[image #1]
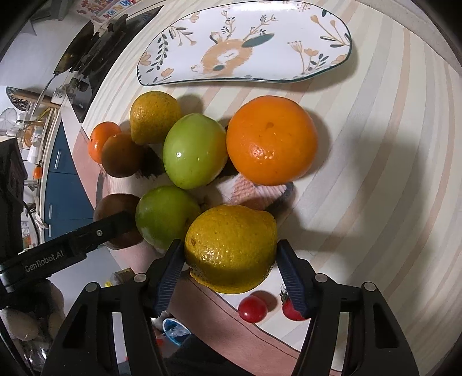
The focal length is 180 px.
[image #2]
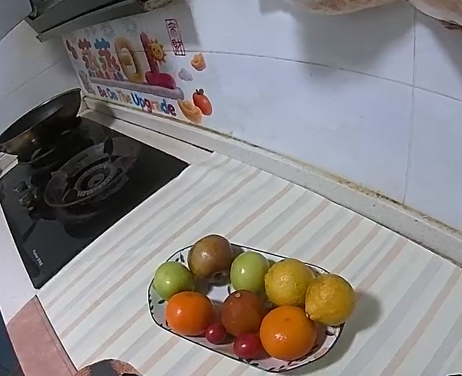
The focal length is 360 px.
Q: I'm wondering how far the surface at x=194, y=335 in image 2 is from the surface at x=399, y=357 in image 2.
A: 251 mm
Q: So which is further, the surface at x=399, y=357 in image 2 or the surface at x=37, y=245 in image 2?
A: The surface at x=37, y=245 in image 2
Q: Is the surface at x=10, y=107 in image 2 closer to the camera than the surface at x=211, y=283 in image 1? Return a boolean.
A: False
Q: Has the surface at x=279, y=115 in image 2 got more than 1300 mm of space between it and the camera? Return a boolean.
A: False
